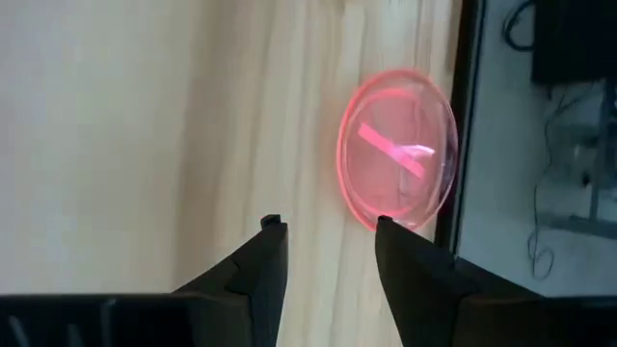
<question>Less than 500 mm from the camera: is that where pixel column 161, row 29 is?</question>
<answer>Yes</answer>
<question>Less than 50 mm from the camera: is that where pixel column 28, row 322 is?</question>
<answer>Yes</answer>
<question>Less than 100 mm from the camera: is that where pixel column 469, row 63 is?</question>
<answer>No</answer>
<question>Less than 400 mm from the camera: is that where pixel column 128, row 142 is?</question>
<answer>Yes</answer>
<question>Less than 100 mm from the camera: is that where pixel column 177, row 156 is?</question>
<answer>No</answer>
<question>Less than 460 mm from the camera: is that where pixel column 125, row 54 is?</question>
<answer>Yes</answer>
